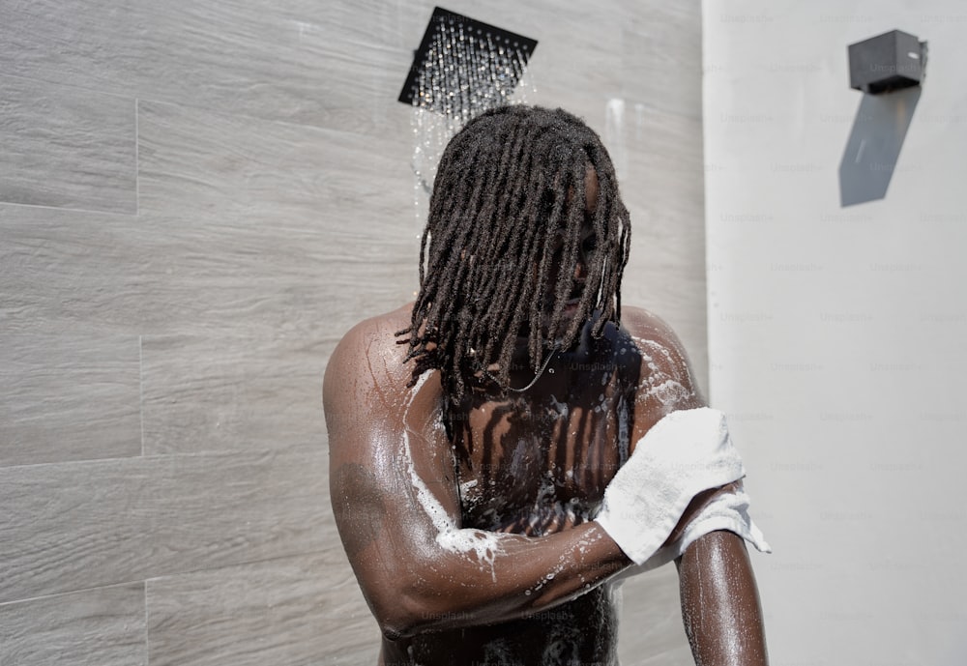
Input: Is the square rain shower head seen at (x=464, y=66) more than 1 foot in width? Return a boolean.
Output: False
Input: quick check: the square rain shower head seen at (x=464, y=66) or the white towel seen at (x=675, y=486) closer to cam?
Output: It's the white towel.
